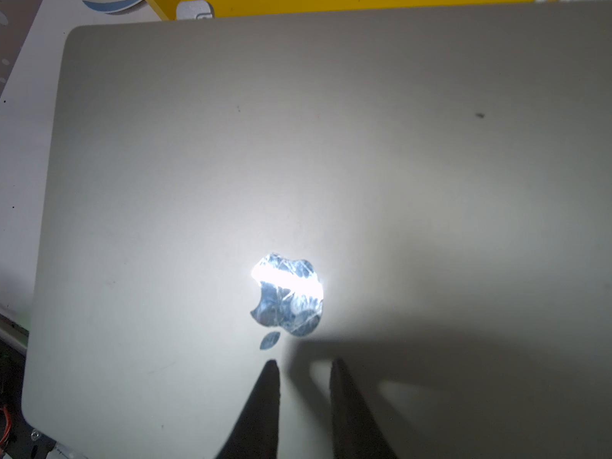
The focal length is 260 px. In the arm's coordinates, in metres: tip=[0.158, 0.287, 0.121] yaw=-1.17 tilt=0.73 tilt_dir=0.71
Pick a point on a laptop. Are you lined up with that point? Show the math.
Laptop: pixel (382, 189)
Going straight down, the gripper lands at: (309, 368)
Offset right in the picture ≈ 0.031 m
Offset up in the picture ≈ 0.063 m
Picture right, in the arm's axes = (cos(yaw), sin(yaw)) = (cos(-1.17), sin(-1.17)) = (0.390, -0.921)
Picture up, in the arm's axes = (-sin(yaw), cos(yaw)) = (0.921, 0.390)
Move = offset right * picture right + offset up * picture up = 0.031 * (0.390, -0.921) + 0.063 * (0.921, 0.390) = (0.070, -0.004) m
Target = tip + move = (0.158, 0.287) + (0.070, -0.004) = (0.228, 0.283) m
Length of the move = sqrt(0.070^2 + (-0.004)^2) = 0.070 m
Lined up (within 0.02 m)? 0.070 >= 0.02, so no
